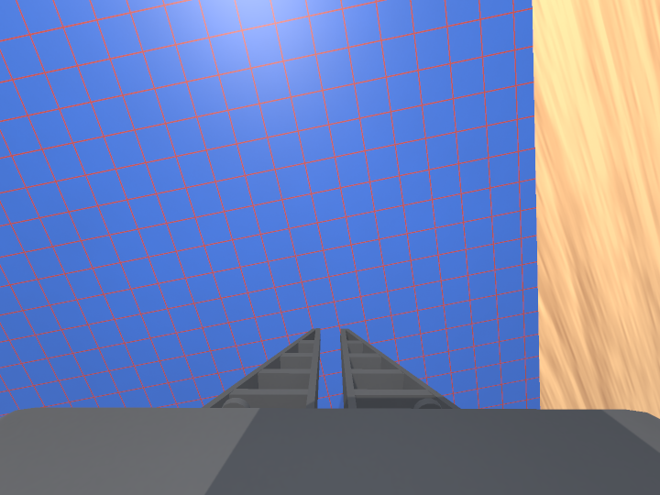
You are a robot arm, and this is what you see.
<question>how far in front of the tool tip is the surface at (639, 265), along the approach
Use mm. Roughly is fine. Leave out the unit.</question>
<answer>64</answer>
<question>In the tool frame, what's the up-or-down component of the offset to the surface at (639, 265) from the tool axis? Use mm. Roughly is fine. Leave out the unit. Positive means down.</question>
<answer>-8</answer>
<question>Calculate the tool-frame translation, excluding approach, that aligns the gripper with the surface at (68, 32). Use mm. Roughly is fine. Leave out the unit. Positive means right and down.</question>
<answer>[-122, -124]</answer>
